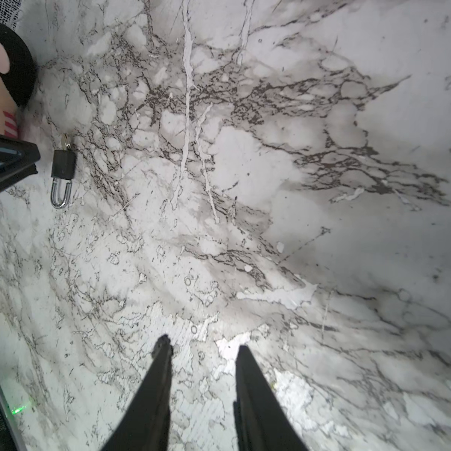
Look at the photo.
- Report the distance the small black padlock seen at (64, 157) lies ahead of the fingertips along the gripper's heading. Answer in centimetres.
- 20.1 cm
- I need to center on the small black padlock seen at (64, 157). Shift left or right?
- Left
